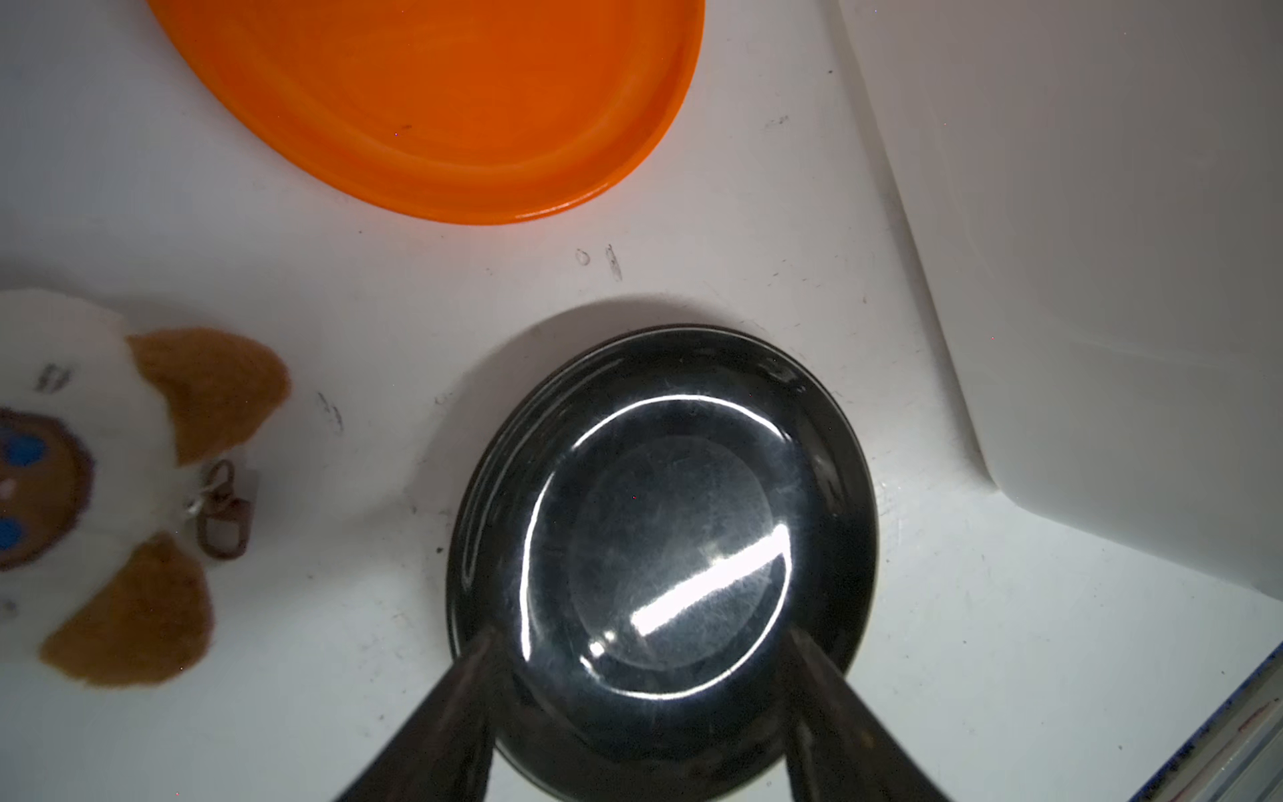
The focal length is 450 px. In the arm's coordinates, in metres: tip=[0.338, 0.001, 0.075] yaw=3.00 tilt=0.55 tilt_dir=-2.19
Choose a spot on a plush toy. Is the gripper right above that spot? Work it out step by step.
Plush toy: at (104, 486)
Spot straight below the gripper: (588, 563)
Offset right in the picture ~ -0.108 m
Offset up in the picture ~ 0.032 m
Picture right, in the arm's axes = (cos(yaw), sin(yaw)) = (cos(3.00), sin(3.00)) = (-0.990, 0.141)
Picture up, in the arm's axes = (-sin(yaw), cos(yaw)) = (-0.141, -0.990)
Move = offset right * picture right + offset up * picture up = -0.108 * (-0.990, 0.141) + 0.032 * (-0.141, -0.990) = (0.102, -0.047) m
Target = tip + move = (0.338, 0.001) + (0.102, -0.047) = (0.440, -0.046) m
Length of the move = sqrt(0.102**2 + (-0.047)**2) = 0.112 m
Lined up (within 0.02 m)? 0.112 >= 0.02, so no
